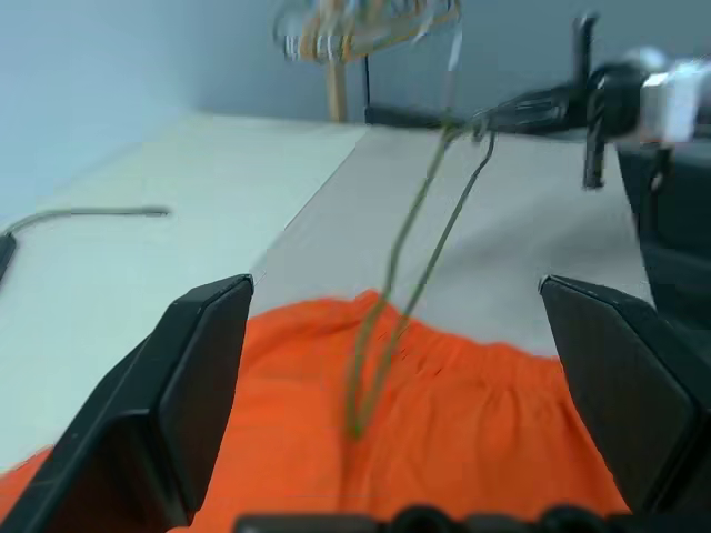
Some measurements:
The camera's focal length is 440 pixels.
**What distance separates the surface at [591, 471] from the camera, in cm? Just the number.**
25.6

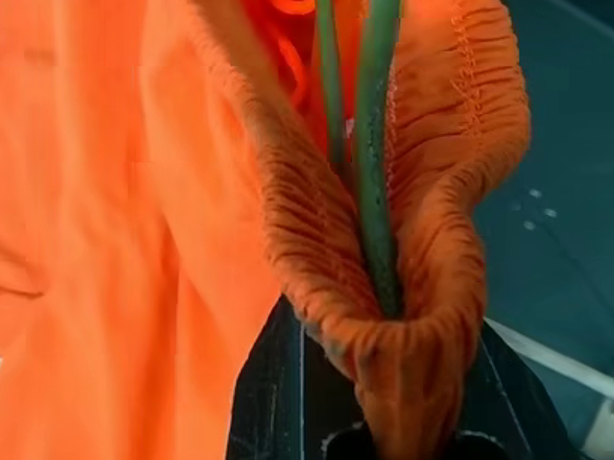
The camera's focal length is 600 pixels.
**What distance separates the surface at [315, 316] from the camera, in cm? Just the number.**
6.4

